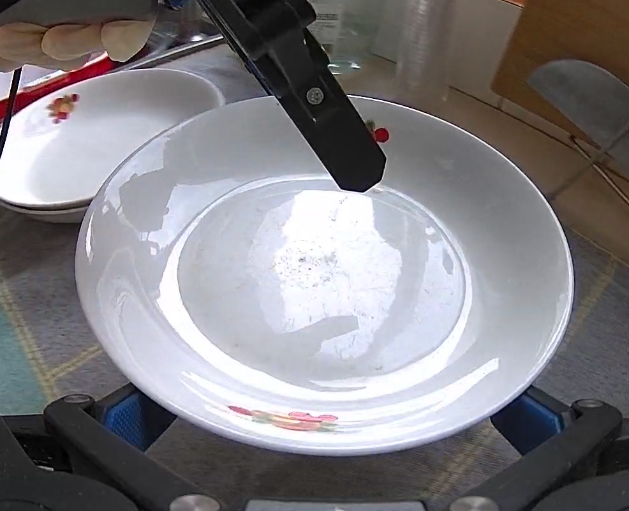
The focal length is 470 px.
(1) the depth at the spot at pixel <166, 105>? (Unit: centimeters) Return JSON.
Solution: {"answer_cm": 36.3}
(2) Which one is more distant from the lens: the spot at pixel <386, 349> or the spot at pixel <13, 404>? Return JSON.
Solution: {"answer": "spot at pixel <13, 404>"}
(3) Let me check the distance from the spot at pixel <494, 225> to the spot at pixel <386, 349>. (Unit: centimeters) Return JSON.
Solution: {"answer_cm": 6.6}
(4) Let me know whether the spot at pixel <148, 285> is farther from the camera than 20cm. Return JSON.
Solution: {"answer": false}
